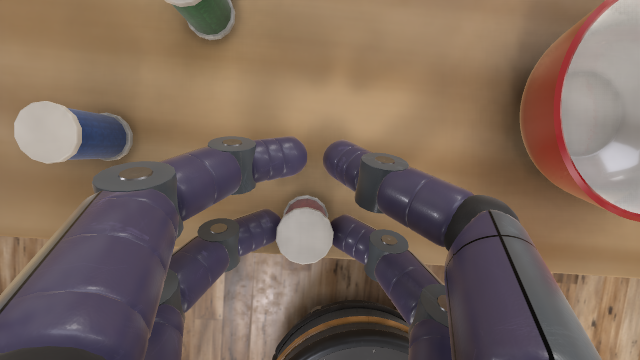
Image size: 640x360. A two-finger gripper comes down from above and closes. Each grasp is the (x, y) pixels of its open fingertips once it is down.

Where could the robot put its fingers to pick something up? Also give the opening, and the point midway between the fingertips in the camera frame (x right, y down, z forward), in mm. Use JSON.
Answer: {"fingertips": [[92, 91], [93, 179]], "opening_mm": 51, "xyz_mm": [-132, -26, 167]}

